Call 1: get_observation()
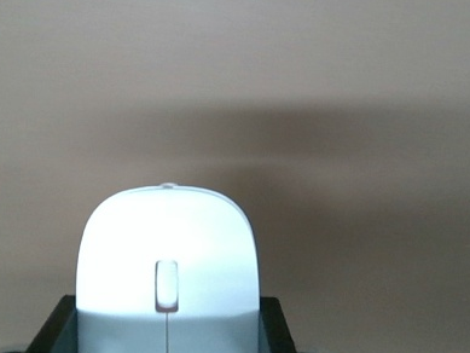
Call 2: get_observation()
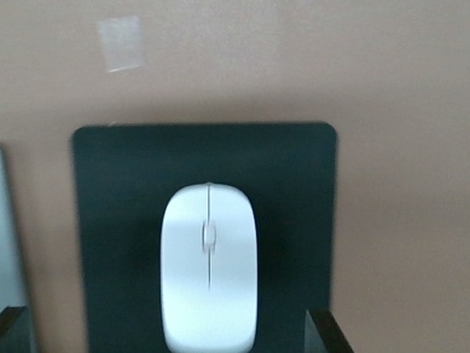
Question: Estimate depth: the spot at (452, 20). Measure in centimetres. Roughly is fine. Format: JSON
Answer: {"result_cm": 28}

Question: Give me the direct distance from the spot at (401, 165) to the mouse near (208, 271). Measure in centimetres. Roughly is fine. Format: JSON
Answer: {"result_cm": 14}

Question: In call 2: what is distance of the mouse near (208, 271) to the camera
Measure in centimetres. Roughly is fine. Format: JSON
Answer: {"result_cm": 30}

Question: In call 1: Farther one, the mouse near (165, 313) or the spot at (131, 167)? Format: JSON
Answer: {"result": "spot at (131, 167)"}

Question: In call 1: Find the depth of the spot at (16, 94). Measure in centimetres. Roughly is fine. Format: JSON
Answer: {"result_cm": 25}

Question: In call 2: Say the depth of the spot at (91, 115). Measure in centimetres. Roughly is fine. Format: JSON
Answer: {"result_cm": 28}

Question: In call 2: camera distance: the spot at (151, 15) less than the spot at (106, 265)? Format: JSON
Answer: {"result": true}

